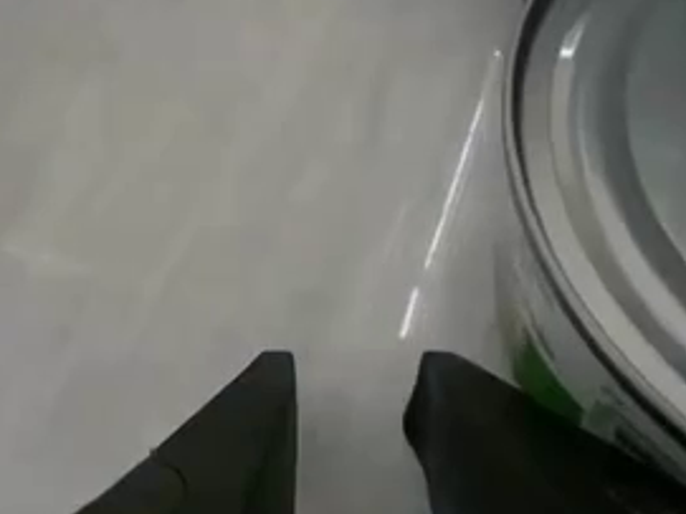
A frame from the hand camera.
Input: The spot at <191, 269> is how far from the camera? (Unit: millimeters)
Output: About 129 mm.
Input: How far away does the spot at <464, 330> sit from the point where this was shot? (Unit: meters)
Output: About 0.12 m.
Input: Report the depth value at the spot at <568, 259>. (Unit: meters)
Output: About 0.09 m.
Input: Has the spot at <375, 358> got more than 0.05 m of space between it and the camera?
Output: Yes.
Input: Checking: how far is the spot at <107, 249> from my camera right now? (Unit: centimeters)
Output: About 13 cm.
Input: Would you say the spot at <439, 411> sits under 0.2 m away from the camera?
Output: Yes.
